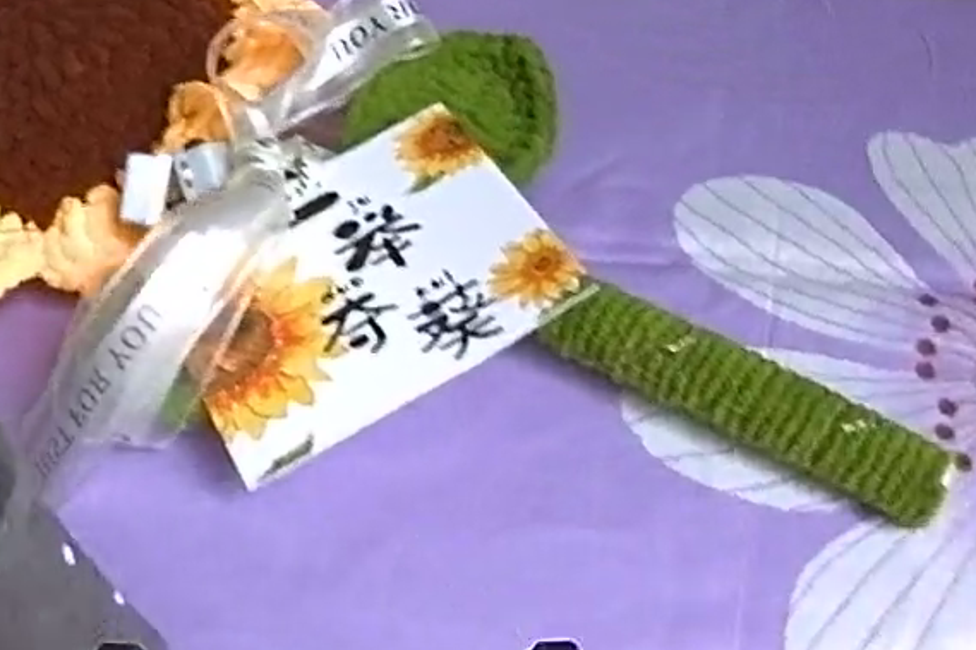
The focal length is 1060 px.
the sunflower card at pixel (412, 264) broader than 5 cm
yes
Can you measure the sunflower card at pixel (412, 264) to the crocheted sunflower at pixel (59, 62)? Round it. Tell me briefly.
Roughly 15 cm.
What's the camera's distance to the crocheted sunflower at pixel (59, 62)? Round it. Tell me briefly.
Its depth is about 35 cm.
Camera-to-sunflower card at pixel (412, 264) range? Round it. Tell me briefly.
It's roughly 30 cm from the lens.
